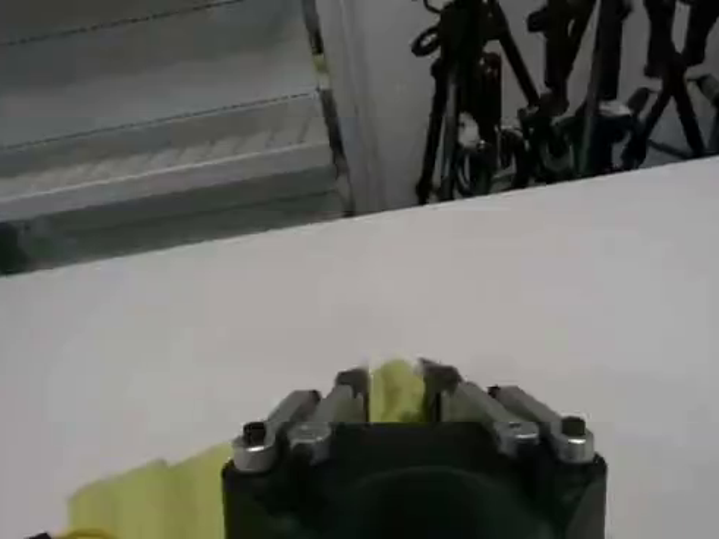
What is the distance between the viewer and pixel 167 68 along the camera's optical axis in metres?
1.115

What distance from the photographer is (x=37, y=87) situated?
3.761 ft

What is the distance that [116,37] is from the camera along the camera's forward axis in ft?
3.574

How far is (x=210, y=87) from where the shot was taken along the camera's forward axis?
1105mm

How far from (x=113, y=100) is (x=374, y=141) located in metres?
0.617

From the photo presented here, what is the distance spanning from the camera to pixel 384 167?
1.320 metres

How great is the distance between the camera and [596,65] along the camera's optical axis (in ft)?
2.827

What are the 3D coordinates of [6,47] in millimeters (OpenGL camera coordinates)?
(-770, 484, -1104)

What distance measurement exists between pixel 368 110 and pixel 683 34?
0.710m

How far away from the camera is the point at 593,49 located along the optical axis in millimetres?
875

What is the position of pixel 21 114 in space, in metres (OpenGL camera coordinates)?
(-0.758, 0.346, -1.128)

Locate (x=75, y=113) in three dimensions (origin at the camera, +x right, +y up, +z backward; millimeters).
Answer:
(-625, 343, -1102)

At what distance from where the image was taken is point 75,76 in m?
1.134

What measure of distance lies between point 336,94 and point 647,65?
700 millimetres

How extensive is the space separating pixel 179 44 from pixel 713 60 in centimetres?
114.6

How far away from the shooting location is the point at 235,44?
109.4cm

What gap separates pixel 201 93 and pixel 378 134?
44.4 cm

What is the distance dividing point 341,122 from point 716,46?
84.6 centimetres
